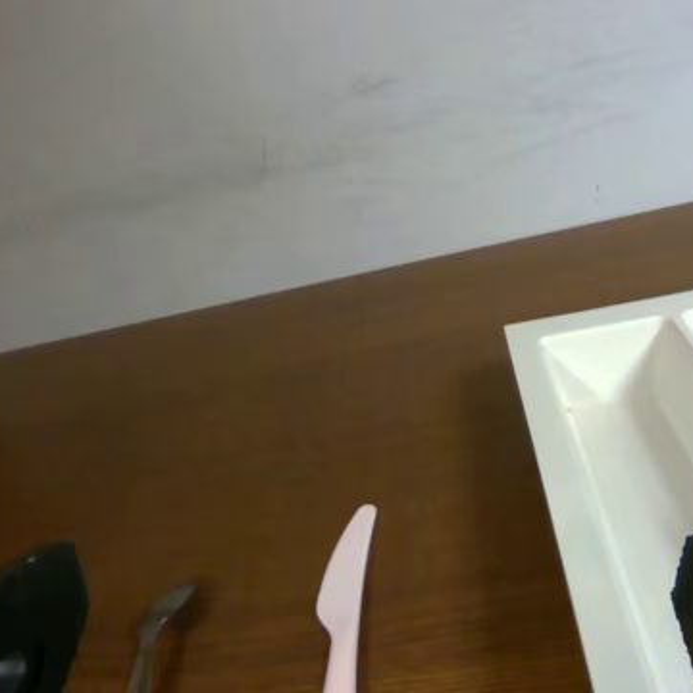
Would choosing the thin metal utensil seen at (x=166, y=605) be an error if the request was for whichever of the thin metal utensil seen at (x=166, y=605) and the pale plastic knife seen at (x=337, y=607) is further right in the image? Yes
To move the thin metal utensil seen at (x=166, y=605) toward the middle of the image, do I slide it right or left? Right
